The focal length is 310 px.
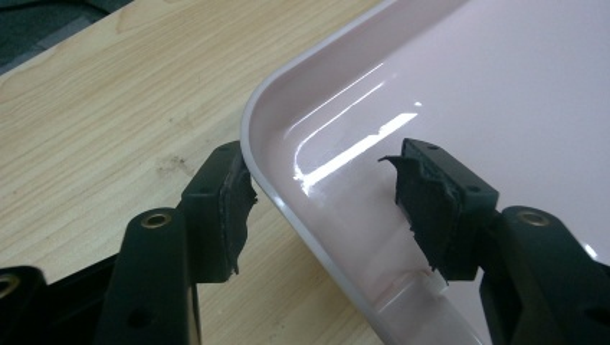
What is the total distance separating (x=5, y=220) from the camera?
7.33 inches

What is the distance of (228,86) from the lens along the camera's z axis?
216 mm

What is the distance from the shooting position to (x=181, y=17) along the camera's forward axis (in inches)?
9.08

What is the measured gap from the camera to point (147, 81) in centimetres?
21.5

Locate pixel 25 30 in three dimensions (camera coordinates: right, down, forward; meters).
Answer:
(-0.864, -0.438, 0.958)

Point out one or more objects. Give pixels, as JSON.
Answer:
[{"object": "lid", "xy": [504, 86]}]

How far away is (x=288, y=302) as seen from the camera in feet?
0.592

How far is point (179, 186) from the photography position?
19.6 cm

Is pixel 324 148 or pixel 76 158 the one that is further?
pixel 76 158

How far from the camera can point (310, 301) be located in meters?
0.181

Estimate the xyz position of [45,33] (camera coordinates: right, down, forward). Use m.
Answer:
(-0.806, -0.431, 0.961)

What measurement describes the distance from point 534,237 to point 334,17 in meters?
0.217

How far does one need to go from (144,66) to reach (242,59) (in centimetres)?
6.8

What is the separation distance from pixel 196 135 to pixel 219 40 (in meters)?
0.075

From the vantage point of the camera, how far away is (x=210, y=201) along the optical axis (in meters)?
0.078

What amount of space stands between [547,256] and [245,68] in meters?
0.205

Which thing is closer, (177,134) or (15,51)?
(177,134)

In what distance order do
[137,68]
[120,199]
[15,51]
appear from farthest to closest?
[15,51], [137,68], [120,199]
